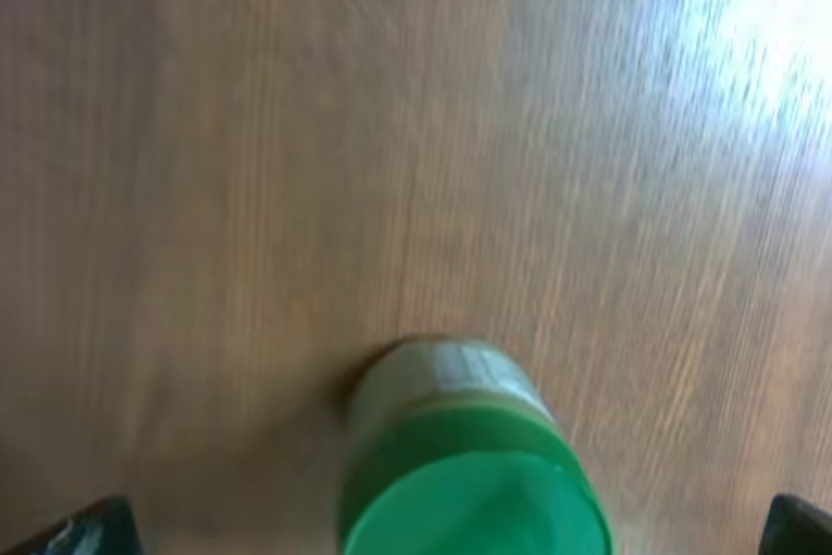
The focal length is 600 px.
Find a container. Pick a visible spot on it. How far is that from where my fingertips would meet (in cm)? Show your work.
Where the fingertips would meet: pixel (454, 527), depth ≈ 9.5 cm
Container: pixel (474, 539), depth ≈ 13.7 cm
Forward = object depth − fingertip depth = 13.7 − 9.5 = 4.2 cm
Right of the fingertips ≈ 0.5 cm
Down from the fingertips ≈ 1.8 cm
Distance = √(forward² + right² + down²) = √(4.2² + 0.5² + 1.8²) = 4.6 cm
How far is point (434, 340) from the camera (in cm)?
20.5
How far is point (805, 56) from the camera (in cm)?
19.8
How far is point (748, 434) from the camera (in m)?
0.236
